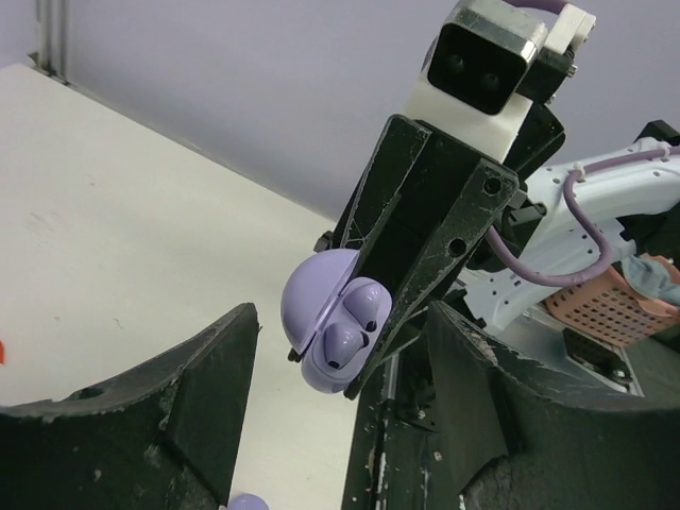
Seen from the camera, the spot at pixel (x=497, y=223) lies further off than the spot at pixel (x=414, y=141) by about 12 centimetres.
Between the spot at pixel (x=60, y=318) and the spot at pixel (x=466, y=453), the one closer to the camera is the spot at pixel (x=466, y=453).
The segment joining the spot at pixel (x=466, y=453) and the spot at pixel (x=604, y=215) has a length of 36 centimetres.
